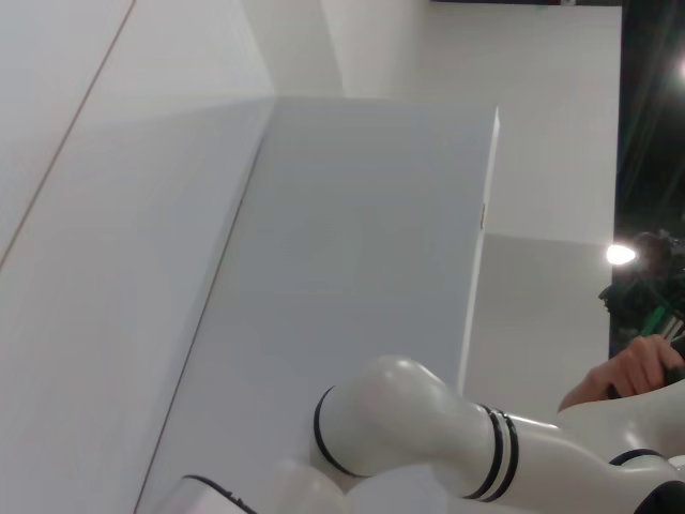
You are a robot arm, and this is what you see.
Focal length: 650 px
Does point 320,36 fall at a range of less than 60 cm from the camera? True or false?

False

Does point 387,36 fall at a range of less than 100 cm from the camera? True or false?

False

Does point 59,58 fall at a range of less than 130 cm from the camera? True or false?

True

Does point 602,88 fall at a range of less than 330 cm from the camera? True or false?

True

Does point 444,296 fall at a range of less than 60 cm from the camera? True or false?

False

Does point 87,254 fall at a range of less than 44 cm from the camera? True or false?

False

